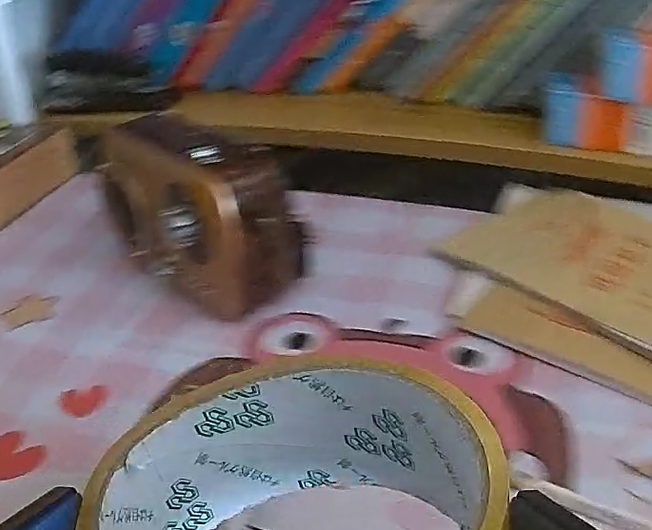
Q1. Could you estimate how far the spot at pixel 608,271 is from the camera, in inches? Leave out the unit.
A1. 15.2

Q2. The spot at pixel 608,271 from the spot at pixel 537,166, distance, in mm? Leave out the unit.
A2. 114

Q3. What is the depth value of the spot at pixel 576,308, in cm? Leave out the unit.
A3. 36.0

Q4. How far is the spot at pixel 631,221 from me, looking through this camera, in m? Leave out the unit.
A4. 0.431

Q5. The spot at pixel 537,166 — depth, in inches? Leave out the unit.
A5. 18.6

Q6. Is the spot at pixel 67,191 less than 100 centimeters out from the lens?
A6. Yes

